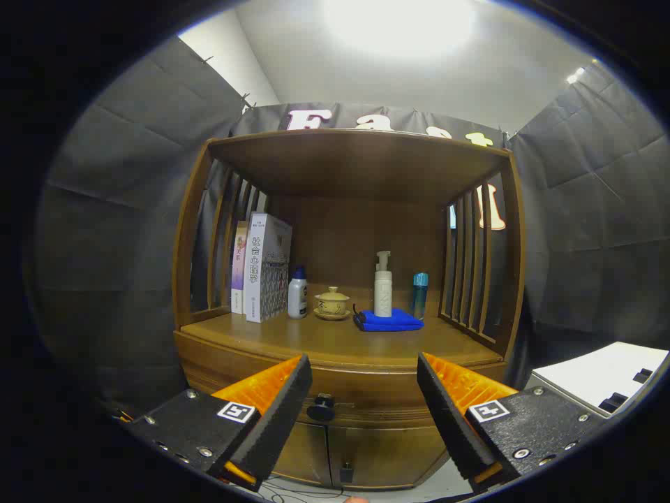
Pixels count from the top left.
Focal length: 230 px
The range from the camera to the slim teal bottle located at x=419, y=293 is 58 cm.
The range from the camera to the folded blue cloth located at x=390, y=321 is 47 cm.
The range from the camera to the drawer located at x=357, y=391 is 24 cm.
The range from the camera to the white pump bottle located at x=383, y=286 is 56 cm.
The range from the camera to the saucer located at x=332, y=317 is 54 cm.
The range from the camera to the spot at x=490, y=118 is 131 cm.
